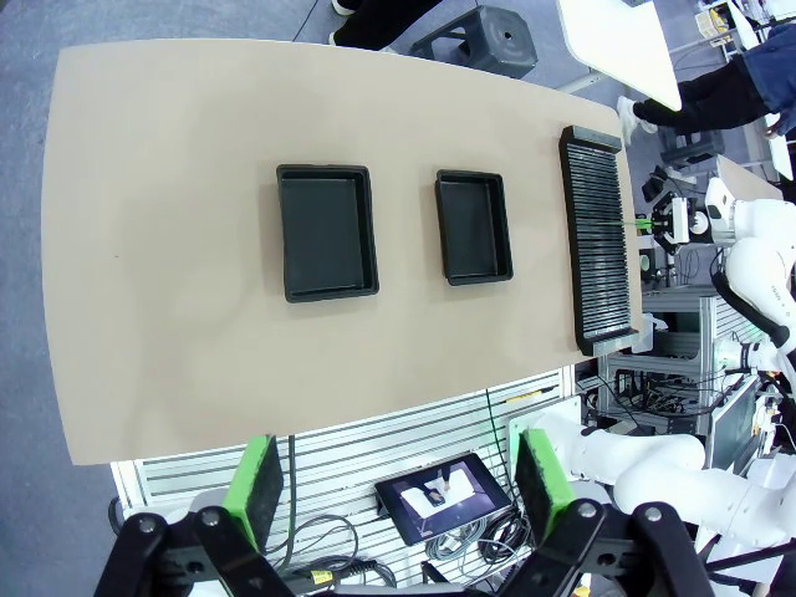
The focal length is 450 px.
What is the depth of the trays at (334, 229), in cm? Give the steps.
Real size ≈ 13.0 cm
Endpoints: (283, 234), (372, 227)
Size in the image = √((372 − 283)² + (234 − 227)²) = 89 px
Distance = focal length × real size / size in the image = 450 × 13.0 / 89 = 65.7 cm
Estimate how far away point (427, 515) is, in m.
0.789
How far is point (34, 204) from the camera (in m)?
1.064
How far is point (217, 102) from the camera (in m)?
0.561
